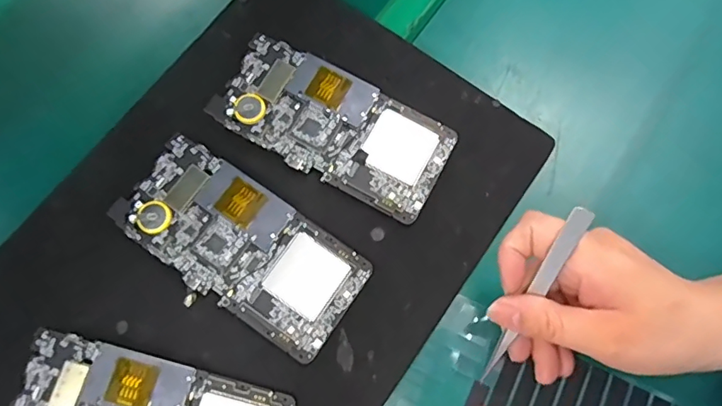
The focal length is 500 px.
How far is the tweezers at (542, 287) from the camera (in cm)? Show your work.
Opposite edges: (586, 208), (483, 381)
Physical size parallel to the image plane ≈ 11.2 cm
Size in the image = √((586 − 483)² + (381 − 208)²) = 201 px
Distance = focal length × physical size ÷ size in the image = 500 × 11.2 ÷ 201 = 27.9 cm
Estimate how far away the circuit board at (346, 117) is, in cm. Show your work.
Opposite edges: (234, 76), (435, 182)
Physical size parallel to the image plane ≈ 15.2 cm
Size in the image = √((435 − 234)² + (182 − 76)²) = 227 px
Distance = focal length × physical size ÷ size in the image = 500 × 15.2 ÷ 227 = 33.5 cm
